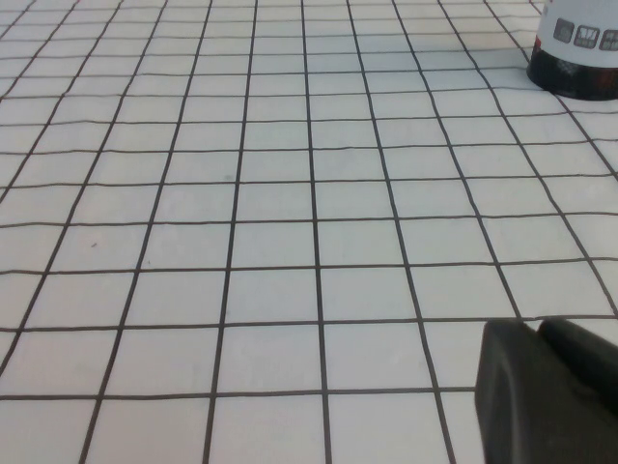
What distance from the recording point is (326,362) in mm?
269

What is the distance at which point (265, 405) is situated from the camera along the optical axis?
0.827 feet

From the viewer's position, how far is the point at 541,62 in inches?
18.32

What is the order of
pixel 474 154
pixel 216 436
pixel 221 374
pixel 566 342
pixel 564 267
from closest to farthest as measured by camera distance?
pixel 566 342 → pixel 216 436 → pixel 221 374 → pixel 564 267 → pixel 474 154

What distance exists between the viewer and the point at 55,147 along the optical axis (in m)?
0.414

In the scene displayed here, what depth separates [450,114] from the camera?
1.444 ft

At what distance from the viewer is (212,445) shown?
0.239 m

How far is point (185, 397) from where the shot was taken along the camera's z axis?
10.10 inches

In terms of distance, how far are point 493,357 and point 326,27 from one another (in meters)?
0.523

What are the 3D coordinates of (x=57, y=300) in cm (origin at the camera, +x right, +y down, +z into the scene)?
(-12.6, 3.1, 30.3)

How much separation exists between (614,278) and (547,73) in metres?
0.218

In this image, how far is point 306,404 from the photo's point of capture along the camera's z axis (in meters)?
0.252

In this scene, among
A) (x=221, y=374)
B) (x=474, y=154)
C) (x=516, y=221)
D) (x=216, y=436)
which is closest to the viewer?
(x=216, y=436)

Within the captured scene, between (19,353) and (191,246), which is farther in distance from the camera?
(191,246)

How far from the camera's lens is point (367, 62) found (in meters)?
0.513

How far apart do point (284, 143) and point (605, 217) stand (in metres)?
0.210

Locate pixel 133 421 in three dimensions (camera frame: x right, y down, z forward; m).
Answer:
(-0.071, 0.076, 0.248)

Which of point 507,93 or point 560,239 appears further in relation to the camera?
point 507,93

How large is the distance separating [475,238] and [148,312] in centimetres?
18.3

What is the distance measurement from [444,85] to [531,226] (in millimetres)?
181

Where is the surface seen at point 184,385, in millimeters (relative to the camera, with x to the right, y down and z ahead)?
(-53, 64, 261)

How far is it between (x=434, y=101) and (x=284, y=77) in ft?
0.413
